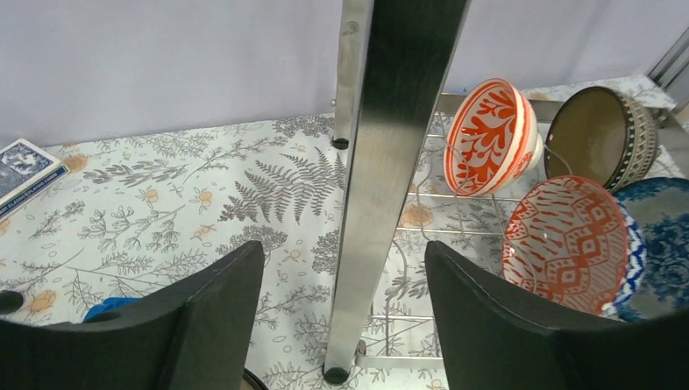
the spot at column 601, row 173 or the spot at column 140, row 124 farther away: the spot at column 140, row 124
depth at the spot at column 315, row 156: 45.2 centimeters
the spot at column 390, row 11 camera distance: 8.0 centimeters
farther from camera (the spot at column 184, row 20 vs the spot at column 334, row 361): the spot at column 184, row 20
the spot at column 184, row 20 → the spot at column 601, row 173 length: 43.3 centimeters
